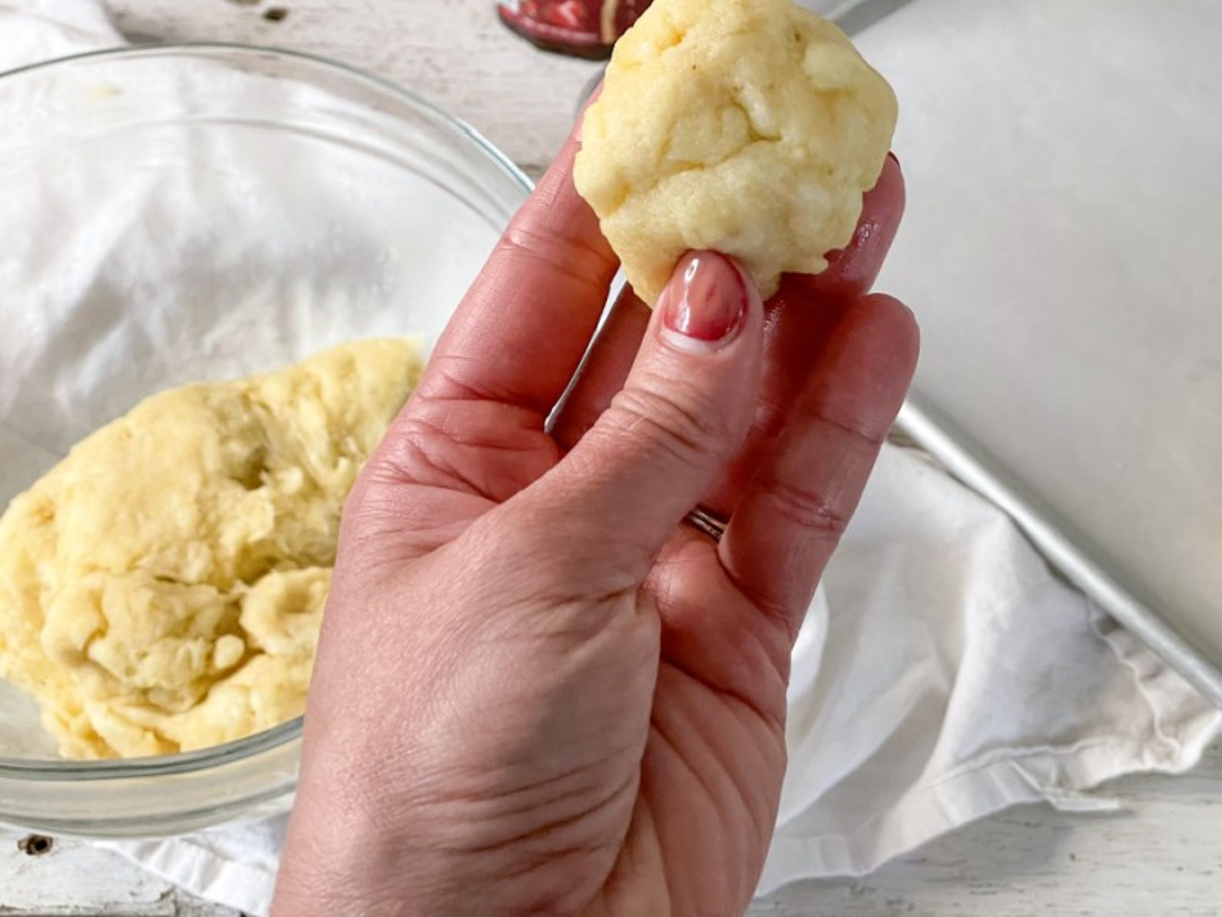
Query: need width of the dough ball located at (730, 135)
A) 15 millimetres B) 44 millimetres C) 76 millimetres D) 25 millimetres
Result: B
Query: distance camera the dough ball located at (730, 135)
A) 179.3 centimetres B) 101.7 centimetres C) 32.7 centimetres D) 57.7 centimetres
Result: C
